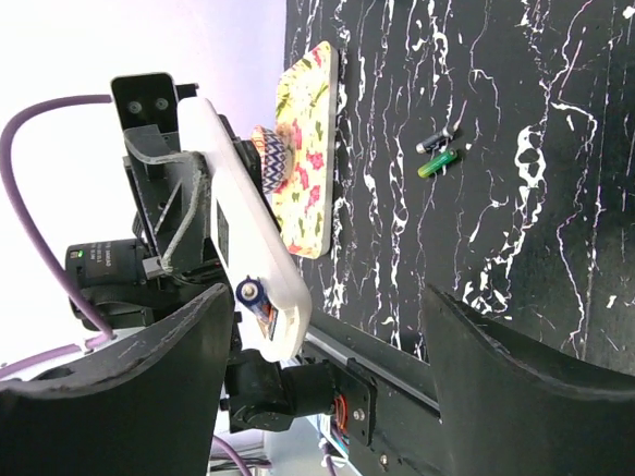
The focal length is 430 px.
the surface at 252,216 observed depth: 7 inches
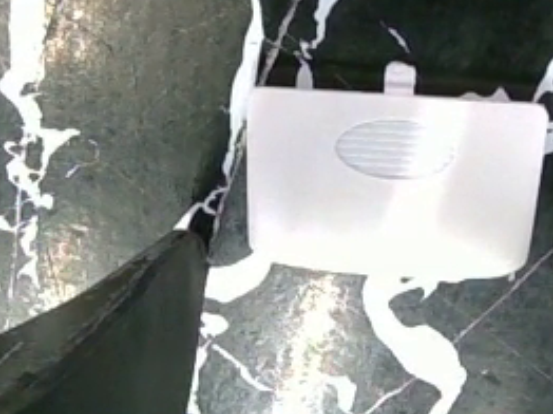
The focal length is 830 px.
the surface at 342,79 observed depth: 5 inches
